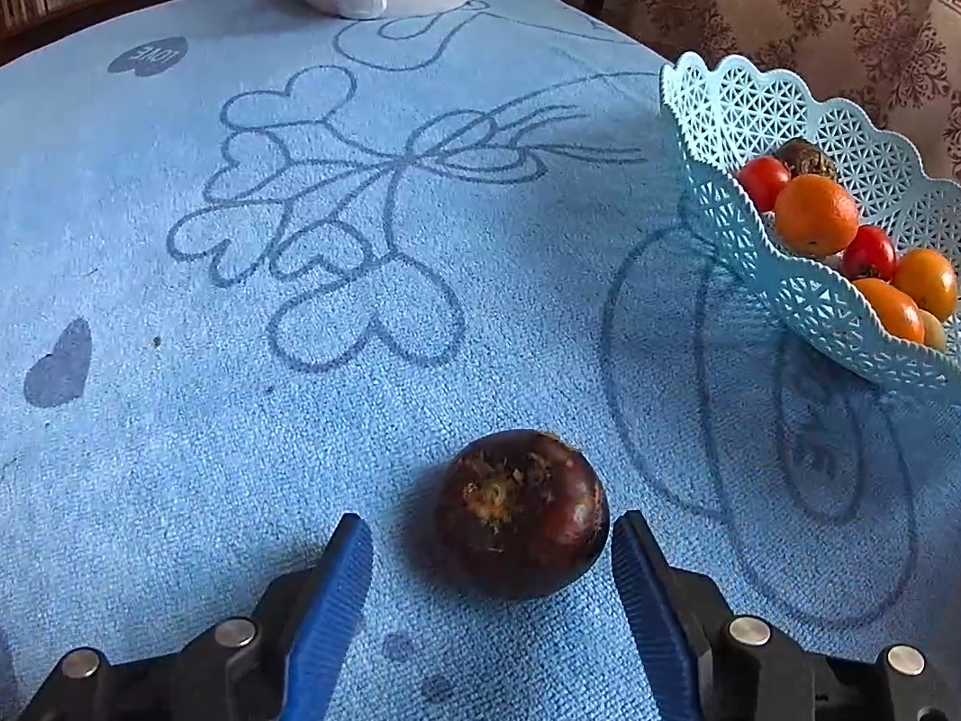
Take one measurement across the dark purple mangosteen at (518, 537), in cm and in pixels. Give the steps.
True span ~ 3.9 cm
Endpoints: (512, 599), (531, 429)
Span in the image = sqrt((531 - 512)**2 + (599 - 429)**2) = 171 px
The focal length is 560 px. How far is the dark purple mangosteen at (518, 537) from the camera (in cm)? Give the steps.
Distance from the camera = focal length * true span / span in the image = 560 * 3.9 / 171 = 12.8 cm
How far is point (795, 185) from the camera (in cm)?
20.5
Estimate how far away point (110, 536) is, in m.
0.121
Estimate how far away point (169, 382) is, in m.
0.151
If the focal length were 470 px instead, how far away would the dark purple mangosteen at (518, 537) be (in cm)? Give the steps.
Distance from the camera = focal length * true span / span in the image = 470 * 3.9 / 171 = 10.7 cm
